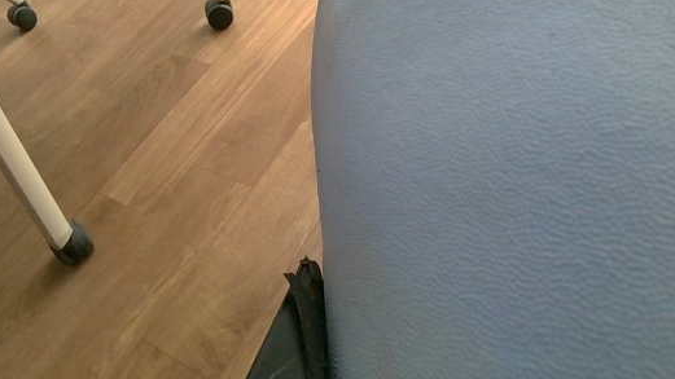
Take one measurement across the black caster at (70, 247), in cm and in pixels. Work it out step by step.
Physical span ≈ 4.9 cm
Endpoints: (59, 259), (86, 232)
Span in the image = √((86 - 59)² + (259 - 232)²) = 38 px
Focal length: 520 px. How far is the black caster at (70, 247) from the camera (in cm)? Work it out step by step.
Depth = focal length · physical span / span in the image = 520 · 4.9 / 38 = 67.1 cm
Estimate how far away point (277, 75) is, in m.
0.865
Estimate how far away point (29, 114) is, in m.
0.935
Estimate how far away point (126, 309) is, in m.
0.641
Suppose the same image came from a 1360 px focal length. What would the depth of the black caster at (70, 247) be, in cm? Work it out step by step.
Depth = focal length · physical span / span in the image = 1360 · 4.9 / 38 = 175.4 cm
